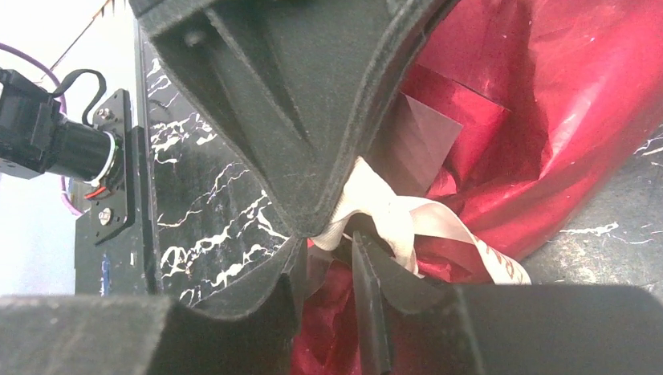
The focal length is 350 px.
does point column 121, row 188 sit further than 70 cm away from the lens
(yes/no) no
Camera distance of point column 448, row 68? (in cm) 15.7
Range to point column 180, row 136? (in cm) 36.4
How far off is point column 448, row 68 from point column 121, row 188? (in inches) 14.7
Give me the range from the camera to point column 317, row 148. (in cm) 9.9
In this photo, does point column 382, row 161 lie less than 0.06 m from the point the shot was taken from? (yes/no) no
